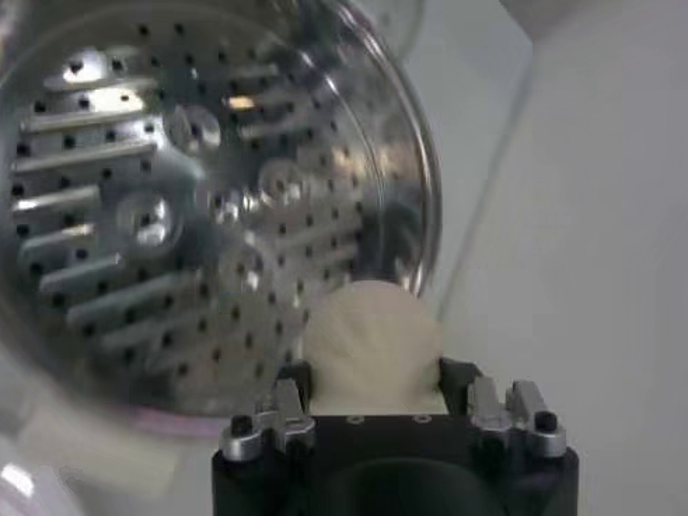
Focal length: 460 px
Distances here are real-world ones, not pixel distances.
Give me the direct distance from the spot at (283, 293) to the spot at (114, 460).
Roughly 6.1 inches.
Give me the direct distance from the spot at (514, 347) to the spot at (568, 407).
Roughly 3.8 inches.
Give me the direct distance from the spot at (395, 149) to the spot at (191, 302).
Roughly 7.5 inches.
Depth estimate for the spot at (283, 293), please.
Roughly 13.9 inches.
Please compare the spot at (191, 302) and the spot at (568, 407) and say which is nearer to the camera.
The spot at (191, 302).
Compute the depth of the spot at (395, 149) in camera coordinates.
Roughly 14.2 inches.
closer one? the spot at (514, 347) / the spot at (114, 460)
The spot at (114, 460).
